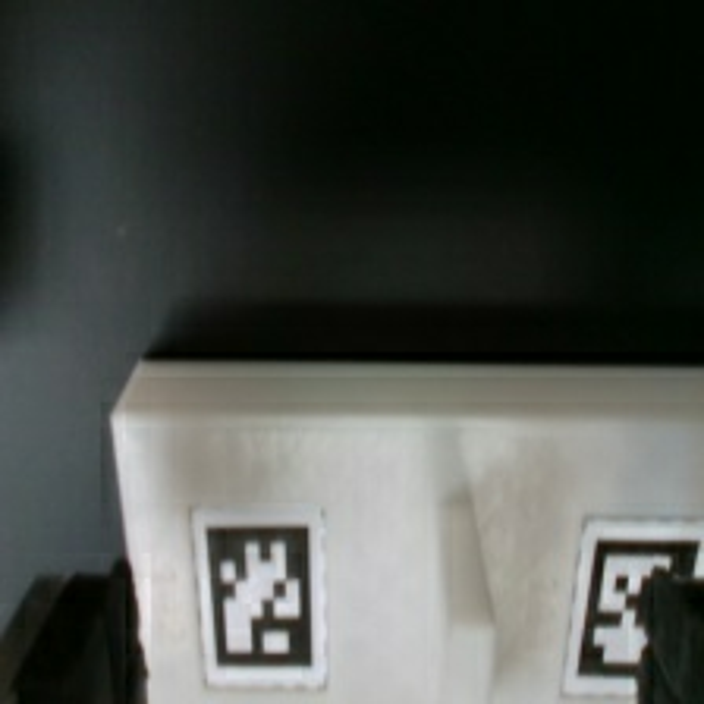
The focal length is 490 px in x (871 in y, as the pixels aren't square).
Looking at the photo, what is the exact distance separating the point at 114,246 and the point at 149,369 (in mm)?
15

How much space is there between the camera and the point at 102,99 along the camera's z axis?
0.295ft

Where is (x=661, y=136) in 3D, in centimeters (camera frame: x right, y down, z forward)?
(5.6, -2.2, 9.1)

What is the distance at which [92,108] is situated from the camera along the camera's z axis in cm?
9.0

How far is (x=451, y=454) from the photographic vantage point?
93mm

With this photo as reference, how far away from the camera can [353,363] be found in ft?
0.331

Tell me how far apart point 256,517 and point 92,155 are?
0.049 metres

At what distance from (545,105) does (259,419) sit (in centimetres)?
6.1

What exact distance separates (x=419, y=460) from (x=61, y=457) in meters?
0.077

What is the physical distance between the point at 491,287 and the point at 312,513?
4.3cm

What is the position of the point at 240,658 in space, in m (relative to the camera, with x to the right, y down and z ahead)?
(-0.024, 0.037, 0.104)

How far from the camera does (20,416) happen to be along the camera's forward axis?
4.14 inches

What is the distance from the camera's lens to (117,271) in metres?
0.098

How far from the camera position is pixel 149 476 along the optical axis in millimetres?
93

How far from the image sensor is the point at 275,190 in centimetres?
9.4

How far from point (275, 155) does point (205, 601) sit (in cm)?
5.2

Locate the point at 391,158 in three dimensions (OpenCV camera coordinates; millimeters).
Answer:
(6, -20, 92)

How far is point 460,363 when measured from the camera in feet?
0.331
